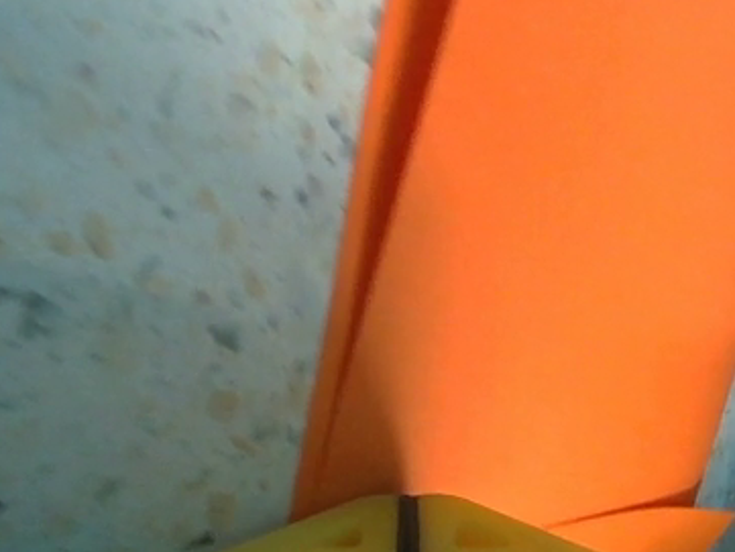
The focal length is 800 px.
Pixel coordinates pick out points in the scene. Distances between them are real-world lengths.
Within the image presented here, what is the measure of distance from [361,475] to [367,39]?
1.86 inches

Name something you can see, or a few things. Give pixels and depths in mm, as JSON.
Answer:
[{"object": "paper", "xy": [601, 161], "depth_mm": 103}]

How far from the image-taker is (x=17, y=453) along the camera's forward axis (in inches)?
2.50

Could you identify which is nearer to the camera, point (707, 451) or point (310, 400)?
point (310, 400)

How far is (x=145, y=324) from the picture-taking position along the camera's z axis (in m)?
0.067

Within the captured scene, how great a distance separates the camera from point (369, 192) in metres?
0.079

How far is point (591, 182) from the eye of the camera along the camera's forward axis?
102 mm

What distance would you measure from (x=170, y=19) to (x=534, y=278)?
57 mm

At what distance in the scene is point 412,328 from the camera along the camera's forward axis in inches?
3.48

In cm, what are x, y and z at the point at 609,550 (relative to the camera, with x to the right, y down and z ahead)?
(4.1, 4.6, 13.3)

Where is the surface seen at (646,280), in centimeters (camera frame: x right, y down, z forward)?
(4.2, 0.1, 11.8)

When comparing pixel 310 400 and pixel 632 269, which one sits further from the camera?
pixel 632 269

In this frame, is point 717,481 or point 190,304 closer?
point 190,304

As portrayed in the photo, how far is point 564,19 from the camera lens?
90 mm

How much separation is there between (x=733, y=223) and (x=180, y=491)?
10.2 centimetres

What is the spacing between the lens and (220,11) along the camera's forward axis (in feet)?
0.209

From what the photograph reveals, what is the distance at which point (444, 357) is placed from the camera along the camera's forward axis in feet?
0.306
